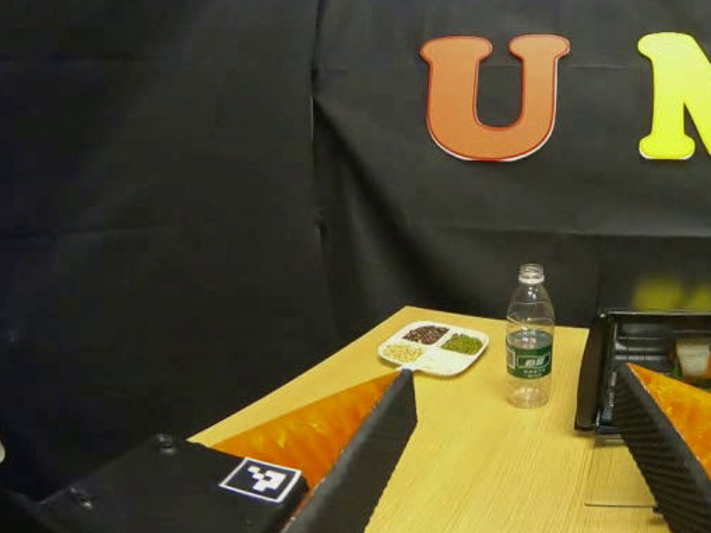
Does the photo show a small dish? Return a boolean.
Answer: true
